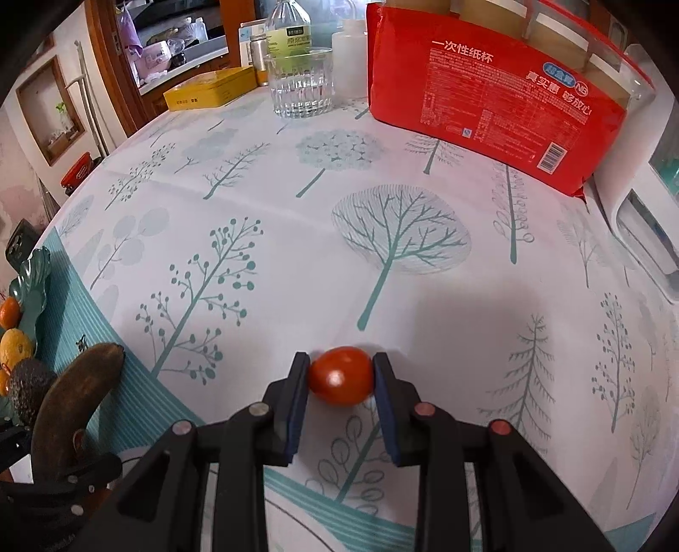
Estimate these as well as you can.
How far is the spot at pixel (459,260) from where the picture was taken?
6.3 in
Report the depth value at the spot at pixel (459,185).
7.8 in
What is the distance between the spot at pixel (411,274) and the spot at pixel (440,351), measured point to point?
2.0 in
